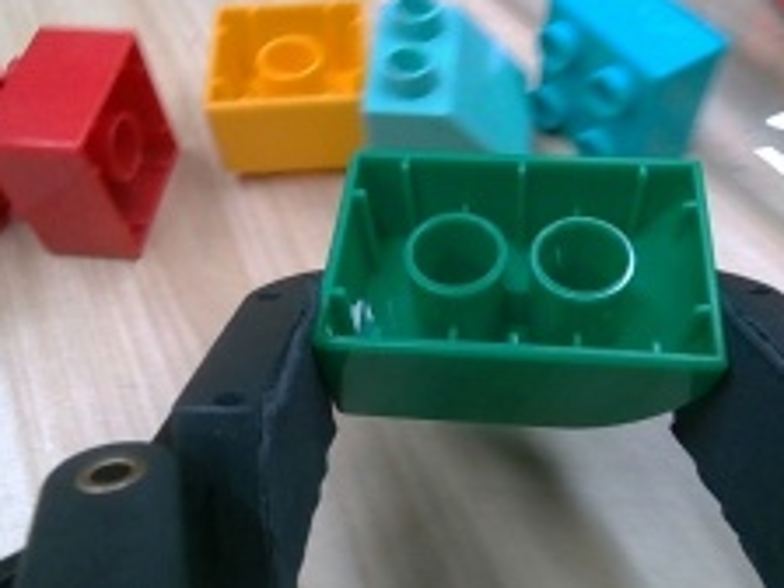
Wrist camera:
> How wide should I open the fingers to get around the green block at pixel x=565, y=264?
About 4.4 cm
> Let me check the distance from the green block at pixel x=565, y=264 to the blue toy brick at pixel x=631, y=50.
About 6.6 cm
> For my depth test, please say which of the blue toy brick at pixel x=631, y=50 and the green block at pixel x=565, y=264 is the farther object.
The blue toy brick
